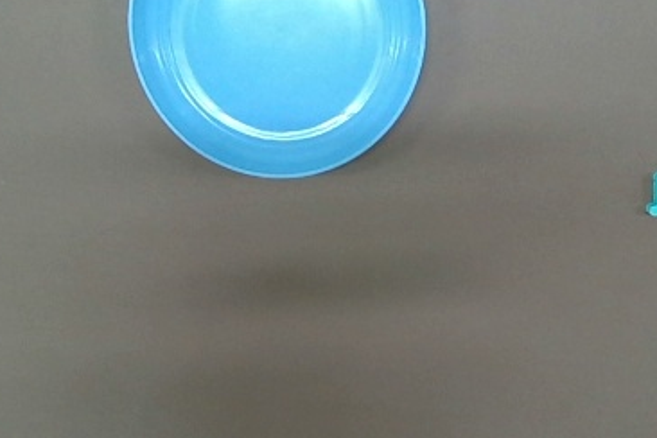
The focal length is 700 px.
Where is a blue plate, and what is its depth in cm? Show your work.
Position in the image: (277, 22)
Opposite edges: (130, 25), (424, 25)
Span in the image = 424 - 130 = 294 px
Actual span: about 19.8 cm
Distance = focal length * actual span / span in the image = 700 * 19.8 / 294 = 47.1 cm
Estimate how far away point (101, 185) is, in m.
0.52
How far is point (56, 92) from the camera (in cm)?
49.6
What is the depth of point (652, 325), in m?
0.56
